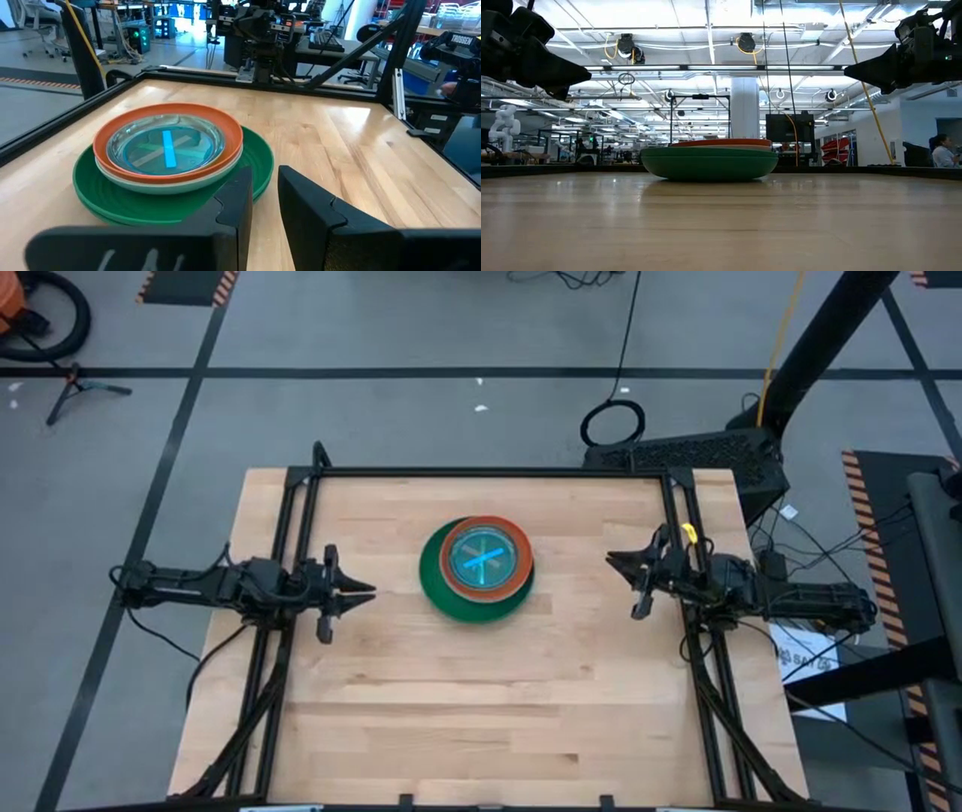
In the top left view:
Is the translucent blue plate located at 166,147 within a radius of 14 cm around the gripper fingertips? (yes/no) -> No
